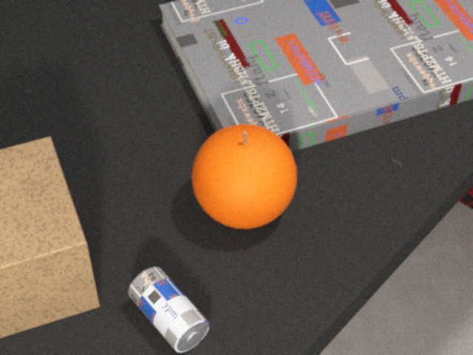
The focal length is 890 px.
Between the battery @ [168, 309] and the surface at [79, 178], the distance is 6 in.
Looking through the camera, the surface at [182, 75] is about 28 in away.
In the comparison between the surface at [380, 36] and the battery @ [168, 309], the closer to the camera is the battery @ [168, 309].
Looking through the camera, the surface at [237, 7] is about 29 in away.
